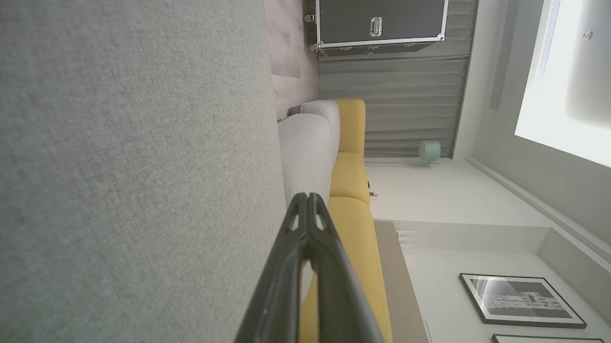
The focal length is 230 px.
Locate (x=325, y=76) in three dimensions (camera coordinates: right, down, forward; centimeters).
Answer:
(28.3, -149.6, 331.6)

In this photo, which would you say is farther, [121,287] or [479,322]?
[479,322]

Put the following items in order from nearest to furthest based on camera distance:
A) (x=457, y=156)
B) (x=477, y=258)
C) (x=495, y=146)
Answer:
(x=477, y=258), (x=495, y=146), (x=457, y=156)

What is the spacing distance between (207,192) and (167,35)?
0.336ft

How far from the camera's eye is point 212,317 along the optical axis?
18.1 cm

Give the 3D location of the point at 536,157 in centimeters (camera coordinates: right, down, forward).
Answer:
(231.4, -23.8, 224.1)

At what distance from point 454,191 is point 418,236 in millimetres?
833

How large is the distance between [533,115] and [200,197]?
3439 millimetres

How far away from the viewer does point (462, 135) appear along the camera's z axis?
130.52 inches

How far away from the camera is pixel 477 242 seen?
1937mm

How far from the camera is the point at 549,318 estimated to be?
134.8 centimetres

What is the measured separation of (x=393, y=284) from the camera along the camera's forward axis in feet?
4.44

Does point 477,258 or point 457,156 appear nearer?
point 477,258

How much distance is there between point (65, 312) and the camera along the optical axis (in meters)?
0.09

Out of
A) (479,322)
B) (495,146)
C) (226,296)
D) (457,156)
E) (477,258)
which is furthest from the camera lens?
(457,156)

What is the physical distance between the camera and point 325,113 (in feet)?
5.68

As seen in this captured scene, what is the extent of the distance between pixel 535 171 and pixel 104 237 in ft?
10.60

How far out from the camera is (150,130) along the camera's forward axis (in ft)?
0.41

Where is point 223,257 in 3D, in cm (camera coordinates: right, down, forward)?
(-6.9, 6.4, 19.4)

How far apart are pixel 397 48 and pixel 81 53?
3102 mm

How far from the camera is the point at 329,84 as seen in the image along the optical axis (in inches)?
131.73

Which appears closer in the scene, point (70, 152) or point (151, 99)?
point (70, 152)

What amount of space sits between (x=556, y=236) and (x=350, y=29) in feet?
8.01
